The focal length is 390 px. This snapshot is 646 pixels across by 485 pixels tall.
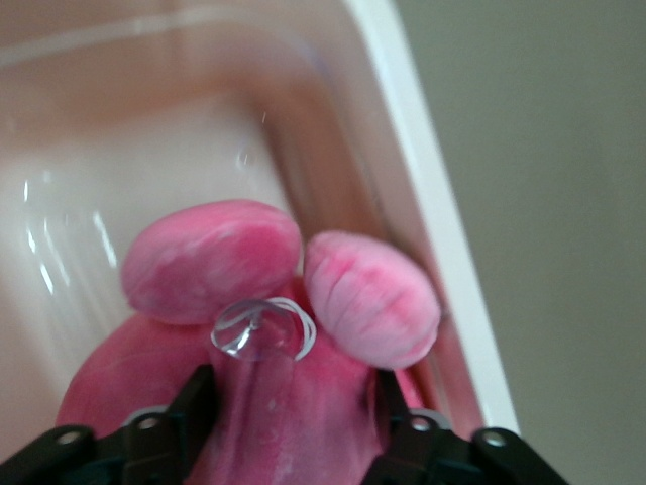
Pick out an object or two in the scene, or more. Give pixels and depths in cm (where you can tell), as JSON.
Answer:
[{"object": "clear suction cup", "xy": [260, 328]}, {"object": "toy", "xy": [303, 424], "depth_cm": 13.6}]

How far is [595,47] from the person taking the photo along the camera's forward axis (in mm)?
278

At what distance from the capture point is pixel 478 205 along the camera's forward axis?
279 mm

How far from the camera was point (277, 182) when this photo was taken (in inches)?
9.93

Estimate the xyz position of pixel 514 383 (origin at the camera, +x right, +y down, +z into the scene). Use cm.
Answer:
(14.6, 10.8, 30.1)

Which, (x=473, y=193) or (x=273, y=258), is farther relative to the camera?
(x=473, y=193)

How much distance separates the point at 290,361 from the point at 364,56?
10.6cm

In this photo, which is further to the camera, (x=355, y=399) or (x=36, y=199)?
(x=36, y=199)

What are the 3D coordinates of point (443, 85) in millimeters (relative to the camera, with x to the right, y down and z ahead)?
(81, -108, 265)

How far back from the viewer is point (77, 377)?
0.156 meters

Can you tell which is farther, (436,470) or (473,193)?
(473,193)

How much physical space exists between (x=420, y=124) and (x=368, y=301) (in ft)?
0.196

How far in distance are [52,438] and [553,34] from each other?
351 millimetres

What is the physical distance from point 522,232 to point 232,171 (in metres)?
0.211

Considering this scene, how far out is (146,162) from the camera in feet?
0.788

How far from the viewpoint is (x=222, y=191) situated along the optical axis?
0.249m

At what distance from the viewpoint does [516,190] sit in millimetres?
282

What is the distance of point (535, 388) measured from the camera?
0.304 m
